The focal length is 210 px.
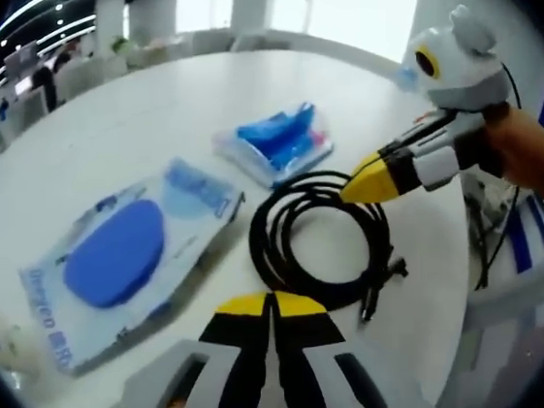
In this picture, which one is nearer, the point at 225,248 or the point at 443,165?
the point at 443,165

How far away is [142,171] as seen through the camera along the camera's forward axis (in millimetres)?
199

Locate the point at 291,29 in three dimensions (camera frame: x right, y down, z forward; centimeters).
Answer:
(24.4, -211.4, 181.9)

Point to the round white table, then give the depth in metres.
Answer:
[144, 113], 0.304 metres

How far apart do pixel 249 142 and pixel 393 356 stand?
23.0 cm

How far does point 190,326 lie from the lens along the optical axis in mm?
109

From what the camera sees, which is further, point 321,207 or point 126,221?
point 321,207

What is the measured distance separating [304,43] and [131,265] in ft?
8.694

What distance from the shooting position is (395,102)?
0.605 meters

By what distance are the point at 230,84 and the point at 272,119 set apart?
24.0cm

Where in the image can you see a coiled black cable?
(263, 239)

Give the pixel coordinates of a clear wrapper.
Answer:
(282,149)

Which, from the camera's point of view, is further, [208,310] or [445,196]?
[445,196]

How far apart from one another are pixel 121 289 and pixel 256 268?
0.324ft

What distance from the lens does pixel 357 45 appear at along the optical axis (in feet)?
5.055

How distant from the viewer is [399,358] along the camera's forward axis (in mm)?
99

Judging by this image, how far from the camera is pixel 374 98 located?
0.559 meters

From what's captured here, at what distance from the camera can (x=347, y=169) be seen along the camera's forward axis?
24.3 centimetres

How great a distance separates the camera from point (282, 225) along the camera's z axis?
0.563 ft

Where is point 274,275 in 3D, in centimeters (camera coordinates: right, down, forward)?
(0.2, 5.0, 13.7)
